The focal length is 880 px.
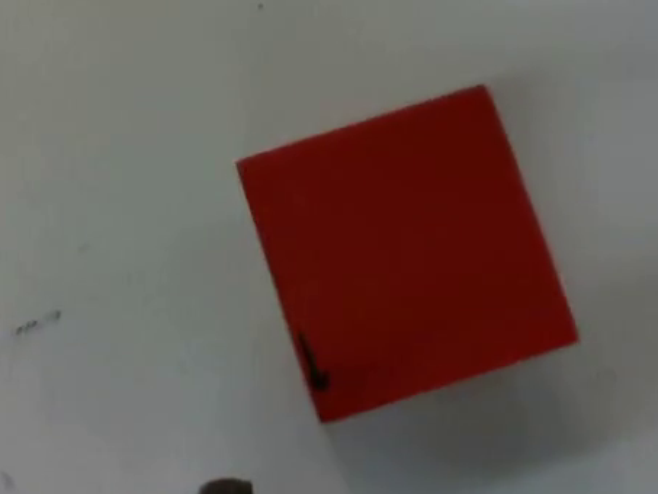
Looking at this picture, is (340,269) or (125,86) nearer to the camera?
(340,269)

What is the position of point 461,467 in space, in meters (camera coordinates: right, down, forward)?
(0.031, 0.051, 0.205)

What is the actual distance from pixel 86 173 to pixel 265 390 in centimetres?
6.6

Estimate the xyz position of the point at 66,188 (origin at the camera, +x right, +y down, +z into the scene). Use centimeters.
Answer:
(-6.2, -1.4, 20.7)

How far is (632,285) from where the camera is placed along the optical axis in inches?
8.47

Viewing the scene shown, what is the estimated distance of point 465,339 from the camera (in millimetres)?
158

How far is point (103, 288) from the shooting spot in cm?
20.4

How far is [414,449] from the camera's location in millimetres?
205

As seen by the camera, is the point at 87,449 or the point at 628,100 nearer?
the point at 87,449

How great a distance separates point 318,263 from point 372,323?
0.01 meters

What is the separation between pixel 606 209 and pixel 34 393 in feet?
0.46

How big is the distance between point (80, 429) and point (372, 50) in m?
0.11

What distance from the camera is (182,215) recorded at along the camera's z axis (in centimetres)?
20.8

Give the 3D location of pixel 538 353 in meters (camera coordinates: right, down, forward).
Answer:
(0.037, 0.019, 0.159)

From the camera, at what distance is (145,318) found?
204 mm

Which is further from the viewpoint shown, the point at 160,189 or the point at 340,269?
the point at 160,189

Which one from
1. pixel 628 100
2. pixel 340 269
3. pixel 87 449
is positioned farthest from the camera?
pixel 628 100

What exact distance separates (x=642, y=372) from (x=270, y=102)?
0.11m

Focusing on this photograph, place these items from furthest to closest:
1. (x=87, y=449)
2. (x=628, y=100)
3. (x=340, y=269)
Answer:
(x=628, y=100), (x=87, y=449), (x=340, y=269)

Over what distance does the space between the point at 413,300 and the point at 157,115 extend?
0.09 meters

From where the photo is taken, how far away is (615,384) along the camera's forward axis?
0.693 feet

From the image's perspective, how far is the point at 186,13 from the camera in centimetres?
21.5

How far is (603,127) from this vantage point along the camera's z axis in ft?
0.72
